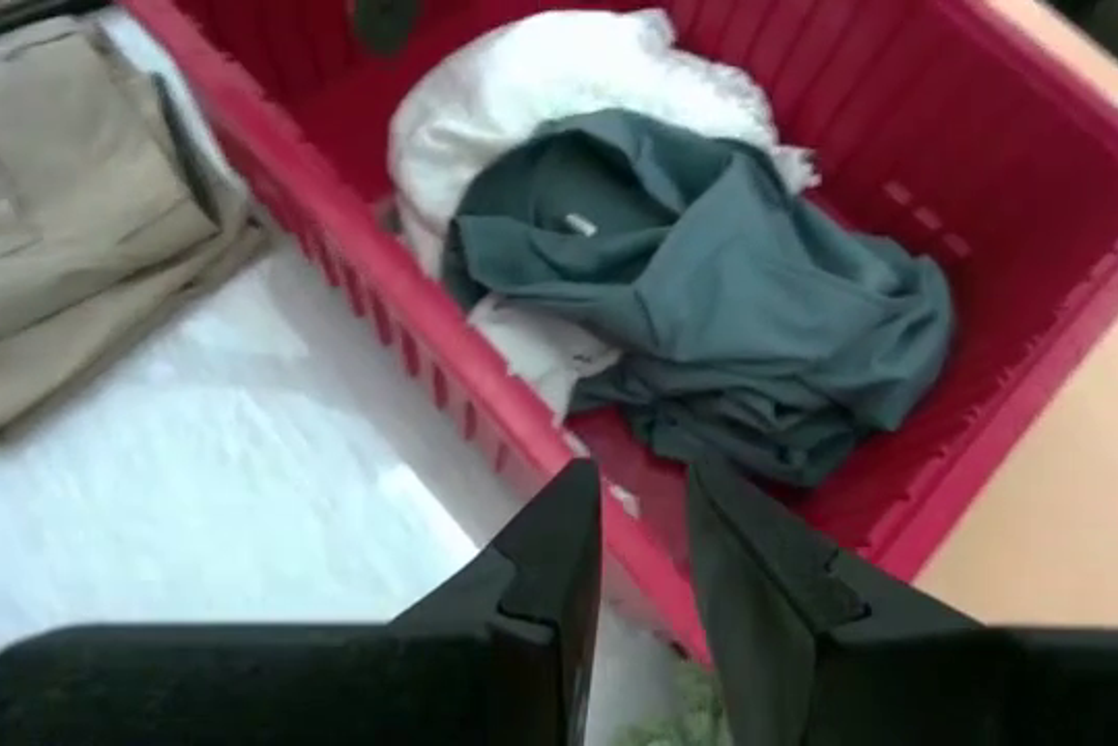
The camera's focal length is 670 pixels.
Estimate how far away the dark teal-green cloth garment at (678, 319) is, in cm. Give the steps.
Real size ≈ 20.7 cm
Edge pixels: (621, 409), (773, 172)
Apparent size = √((773 − 621)² + (409 − 172)²) = 282 px
Distance = focal length × real size / apparent size = 670 × 20.7 / 282 = 49.2 cm
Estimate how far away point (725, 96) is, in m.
0.547
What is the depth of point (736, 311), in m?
0.424
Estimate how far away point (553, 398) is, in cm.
45.8
